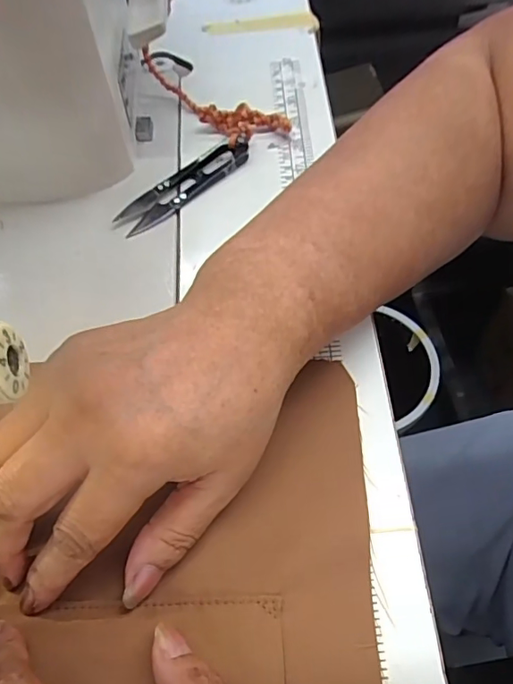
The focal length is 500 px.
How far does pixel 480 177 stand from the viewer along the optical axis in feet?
0.938

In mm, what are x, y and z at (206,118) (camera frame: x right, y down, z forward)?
(-34, -141, 390)

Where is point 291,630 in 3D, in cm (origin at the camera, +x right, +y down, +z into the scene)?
(1.4, 11.8, 18.1)

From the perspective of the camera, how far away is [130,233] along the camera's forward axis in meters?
0.336

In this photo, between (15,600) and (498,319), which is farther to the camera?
(498,319)

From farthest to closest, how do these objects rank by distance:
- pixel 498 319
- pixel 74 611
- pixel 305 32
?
1. pixel 498 319
2. pixel 305 32
3. pixel 74 611

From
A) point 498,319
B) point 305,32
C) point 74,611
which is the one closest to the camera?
point 74,611

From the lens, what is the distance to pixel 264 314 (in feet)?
0.708

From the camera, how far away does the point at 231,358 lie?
20.4 centimetres

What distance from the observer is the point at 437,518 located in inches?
15.57

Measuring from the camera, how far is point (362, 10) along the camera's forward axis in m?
0.779

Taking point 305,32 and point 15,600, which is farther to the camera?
point 305,32

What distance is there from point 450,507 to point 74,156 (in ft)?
1.220

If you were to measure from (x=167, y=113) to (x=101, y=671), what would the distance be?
1.230ft

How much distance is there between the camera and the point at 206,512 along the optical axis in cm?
19.9

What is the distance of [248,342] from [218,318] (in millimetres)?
16

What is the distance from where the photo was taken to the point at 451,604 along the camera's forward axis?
0.378m

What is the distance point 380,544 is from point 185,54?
1.317ft

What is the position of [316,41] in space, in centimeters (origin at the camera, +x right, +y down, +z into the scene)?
(4.9, -22.6, 47.1)

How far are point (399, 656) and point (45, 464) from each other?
6.07 inches

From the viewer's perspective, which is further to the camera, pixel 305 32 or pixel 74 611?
pixel 305 32

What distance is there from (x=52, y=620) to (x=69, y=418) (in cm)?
8.8

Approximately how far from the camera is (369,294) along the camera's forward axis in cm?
24.8
